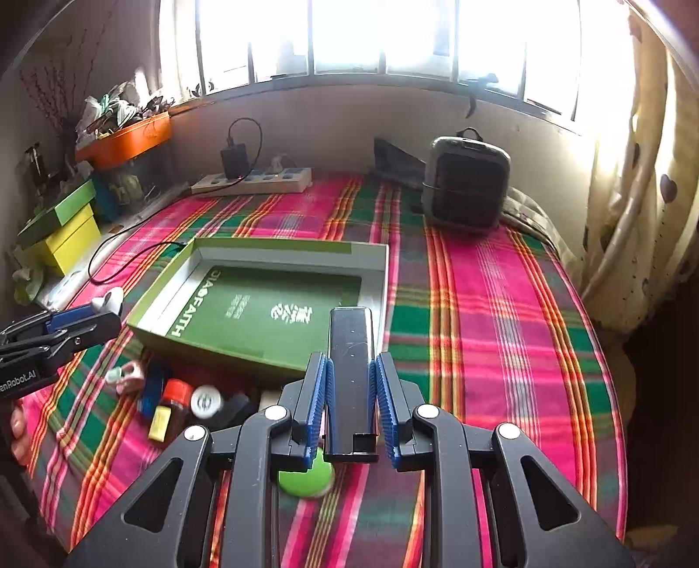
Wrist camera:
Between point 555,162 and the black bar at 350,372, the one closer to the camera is the black bar at 350,372.
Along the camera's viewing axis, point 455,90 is 37 cm out.
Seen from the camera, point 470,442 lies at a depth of 6 cm.
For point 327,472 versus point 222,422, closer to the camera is point 327,472.
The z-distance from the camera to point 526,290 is 28 cm.
